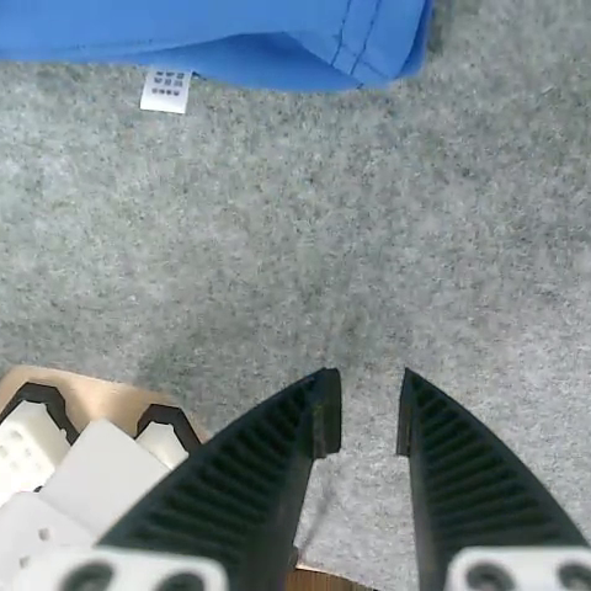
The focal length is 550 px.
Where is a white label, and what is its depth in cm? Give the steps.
Location: (168, 88)
Edge pixels: (143, 87), (187, 92)
Span in pixels = √((187 − 143)² + (92 − 87)²) = 44 px
Actual span ≈ 1.5 cm
Depth = focal length × actual span ÷ span in pixels = 550 × 1.5 ÷ 44 = 18.8 cm
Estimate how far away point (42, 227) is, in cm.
21.7
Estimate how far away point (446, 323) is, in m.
0.228
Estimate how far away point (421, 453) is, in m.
0.105
